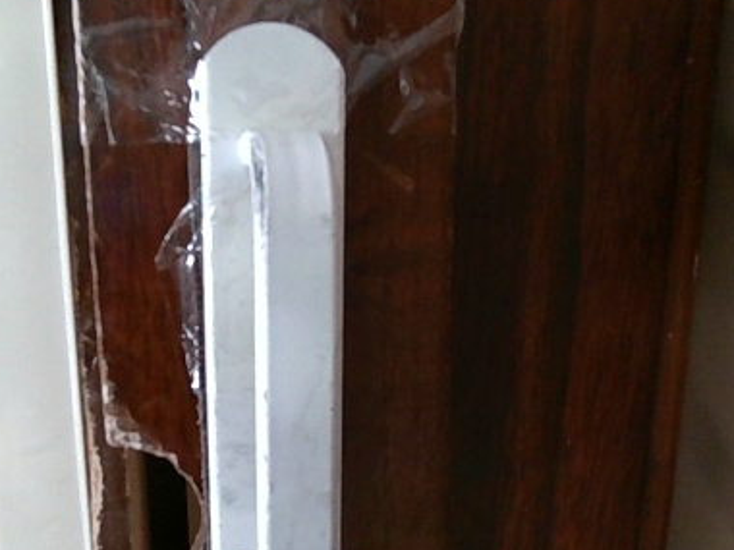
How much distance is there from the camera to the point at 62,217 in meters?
0.204

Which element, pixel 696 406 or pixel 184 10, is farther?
pixel 696 406

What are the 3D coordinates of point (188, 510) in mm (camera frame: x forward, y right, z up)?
(208, -51, -67)

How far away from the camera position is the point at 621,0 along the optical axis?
0.243 metres

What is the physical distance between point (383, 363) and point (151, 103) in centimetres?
7.5

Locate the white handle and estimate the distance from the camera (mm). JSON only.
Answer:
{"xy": [273, 332], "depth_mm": 128}

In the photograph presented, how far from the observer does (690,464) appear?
0.278 m

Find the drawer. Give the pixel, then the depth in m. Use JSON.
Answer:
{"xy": [553, 234], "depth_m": 0.249}

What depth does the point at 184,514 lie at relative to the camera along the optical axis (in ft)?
0.750

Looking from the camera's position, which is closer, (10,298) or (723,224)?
(10,298)

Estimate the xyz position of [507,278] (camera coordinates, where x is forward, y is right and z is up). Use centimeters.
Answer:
(24.7, 4.6, -0.2)

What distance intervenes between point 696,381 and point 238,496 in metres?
0.190

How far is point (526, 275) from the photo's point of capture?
249 millimetres

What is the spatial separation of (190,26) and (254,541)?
0.343 ft

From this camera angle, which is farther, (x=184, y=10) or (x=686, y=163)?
(x=686, y=163)

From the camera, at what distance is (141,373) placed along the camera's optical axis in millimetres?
159

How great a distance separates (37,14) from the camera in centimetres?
19.4

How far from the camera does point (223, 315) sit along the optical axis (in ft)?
0.473

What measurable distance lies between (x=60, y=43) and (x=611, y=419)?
0.213 meters
